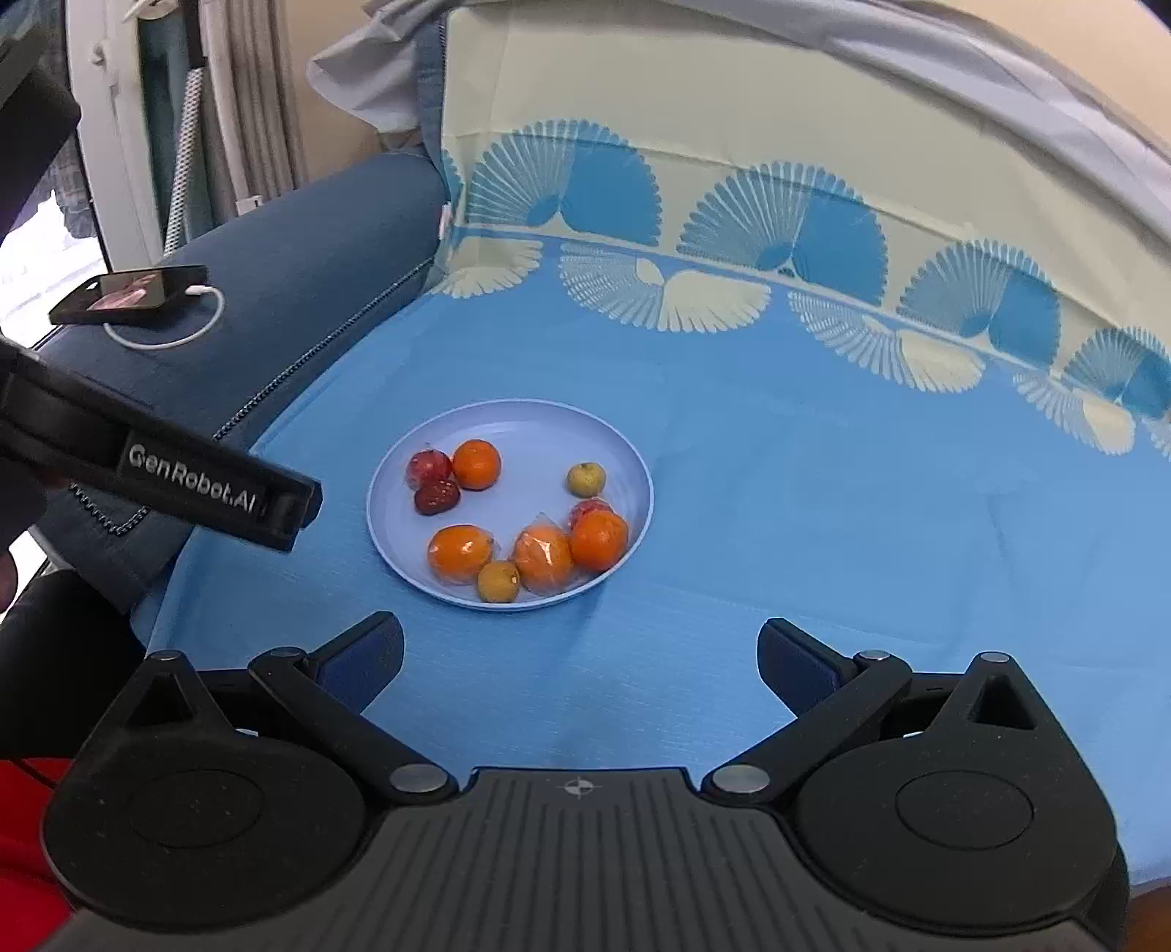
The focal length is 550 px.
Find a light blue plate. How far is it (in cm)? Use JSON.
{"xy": [539, 438], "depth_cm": 43.6}
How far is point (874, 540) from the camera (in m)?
0.376
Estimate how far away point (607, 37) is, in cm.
51.5
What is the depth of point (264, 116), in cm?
73.5
